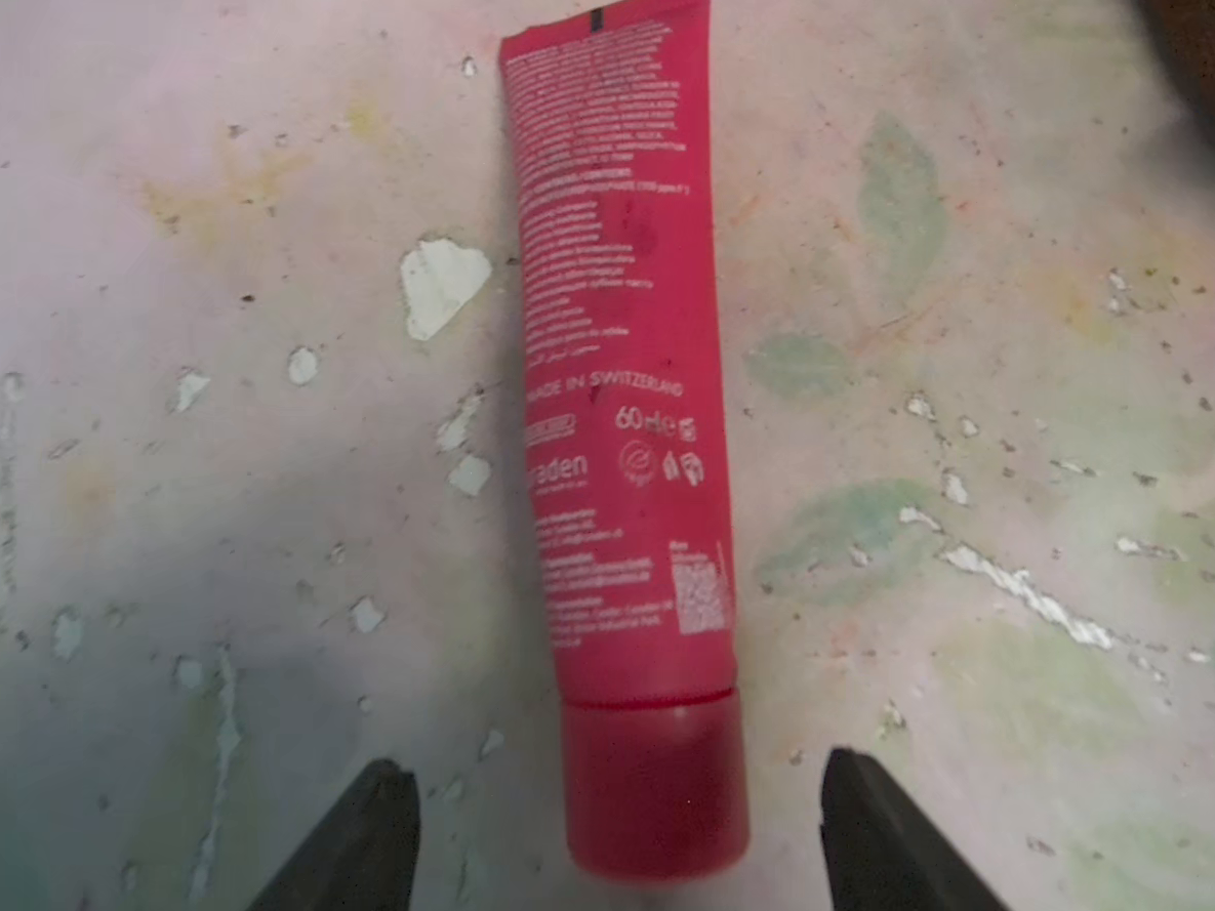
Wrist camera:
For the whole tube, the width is 33mm.
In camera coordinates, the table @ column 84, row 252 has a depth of 141mm.
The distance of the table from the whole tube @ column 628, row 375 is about 118mm.
